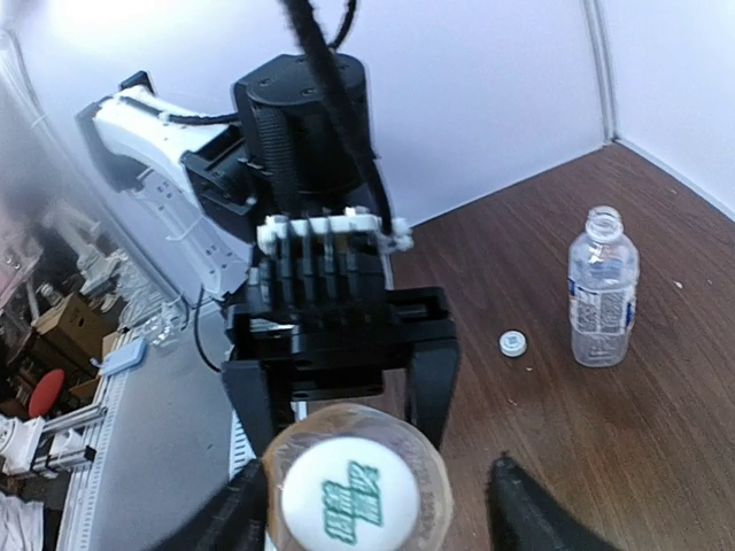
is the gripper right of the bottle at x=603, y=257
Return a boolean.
false

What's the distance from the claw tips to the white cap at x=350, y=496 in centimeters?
2.2

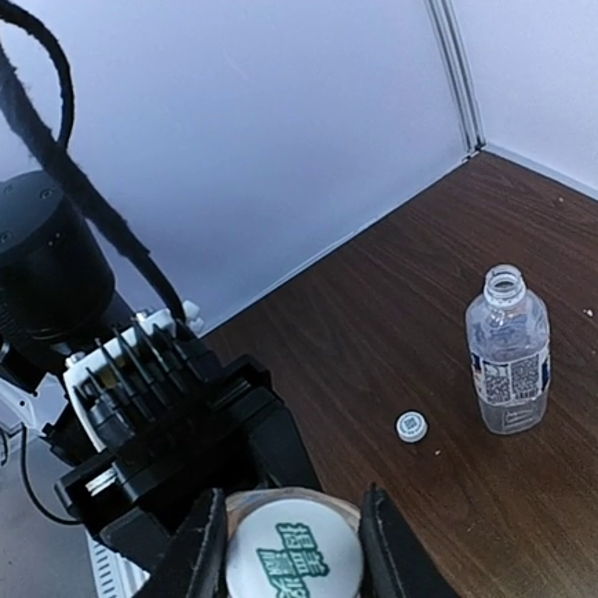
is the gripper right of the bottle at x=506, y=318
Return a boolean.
false

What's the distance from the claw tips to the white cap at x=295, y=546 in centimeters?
1.1

